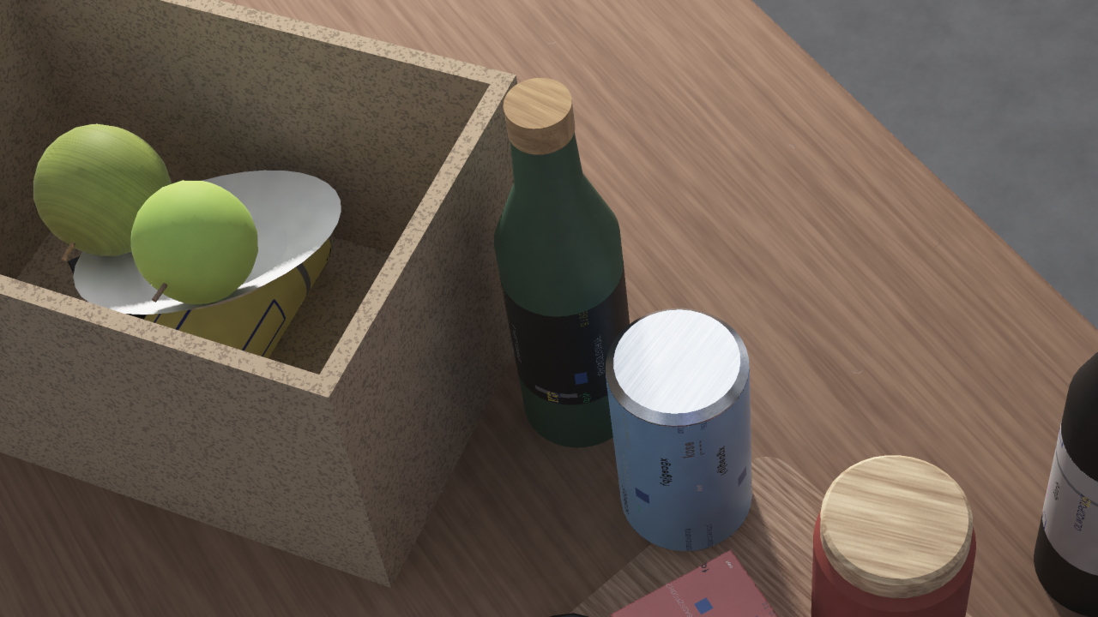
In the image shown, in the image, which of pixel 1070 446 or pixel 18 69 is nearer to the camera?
pixel 1070 446

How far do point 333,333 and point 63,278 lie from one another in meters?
0.17

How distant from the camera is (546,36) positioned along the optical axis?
1193 mm

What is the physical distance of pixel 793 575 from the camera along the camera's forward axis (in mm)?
956

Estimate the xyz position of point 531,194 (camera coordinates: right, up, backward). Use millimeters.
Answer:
(-8, 51, -874)

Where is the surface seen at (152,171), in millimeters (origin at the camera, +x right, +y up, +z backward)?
(-199, 69, -976)

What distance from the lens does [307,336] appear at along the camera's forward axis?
1.07 metres

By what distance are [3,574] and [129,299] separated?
16.3 cm

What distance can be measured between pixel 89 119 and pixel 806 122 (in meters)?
0.41

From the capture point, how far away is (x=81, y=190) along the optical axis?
959mm

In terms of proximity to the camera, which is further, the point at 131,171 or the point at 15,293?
the point at 131,171

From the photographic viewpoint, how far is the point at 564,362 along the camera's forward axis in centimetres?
95.1

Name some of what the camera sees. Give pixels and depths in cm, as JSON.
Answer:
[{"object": "bottle", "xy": [558, 270], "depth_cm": 89.7}]

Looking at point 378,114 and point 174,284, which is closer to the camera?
point 174,284

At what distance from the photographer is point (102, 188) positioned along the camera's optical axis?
96.0cm

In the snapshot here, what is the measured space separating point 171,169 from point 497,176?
25.7 cm

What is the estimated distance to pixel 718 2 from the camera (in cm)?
119.7

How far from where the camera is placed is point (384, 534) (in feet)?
3.10
